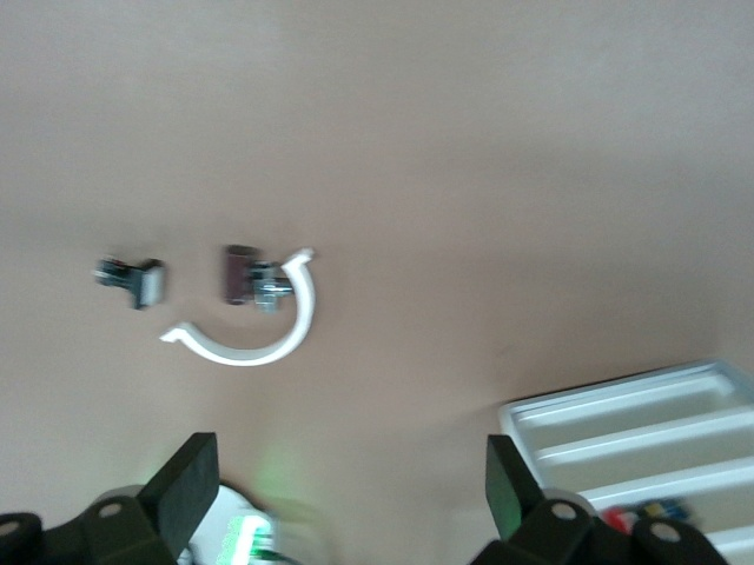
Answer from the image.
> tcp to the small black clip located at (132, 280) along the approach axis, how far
0.323 m
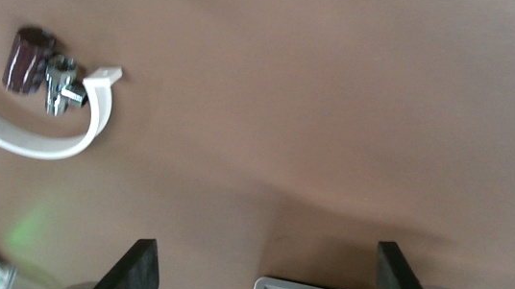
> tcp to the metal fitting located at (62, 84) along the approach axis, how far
0.190 m
